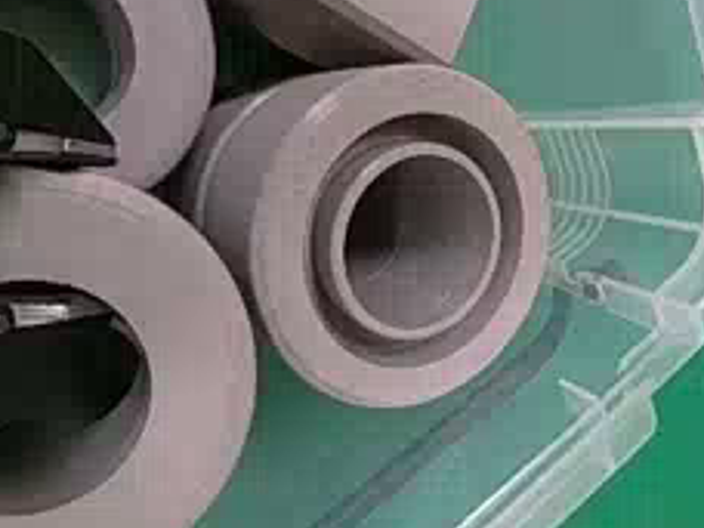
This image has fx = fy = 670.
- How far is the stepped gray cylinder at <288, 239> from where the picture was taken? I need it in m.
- That's 0.171 m.
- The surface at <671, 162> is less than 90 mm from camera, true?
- No.
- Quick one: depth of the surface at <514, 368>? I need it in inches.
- I'd estimate 8.6 in.
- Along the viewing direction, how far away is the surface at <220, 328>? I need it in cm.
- I'd say 16.2 cm.
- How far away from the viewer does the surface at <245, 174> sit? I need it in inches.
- About 7.1 in from the camera.
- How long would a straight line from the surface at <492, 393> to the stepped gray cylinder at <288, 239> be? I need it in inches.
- 3.5 in or so.
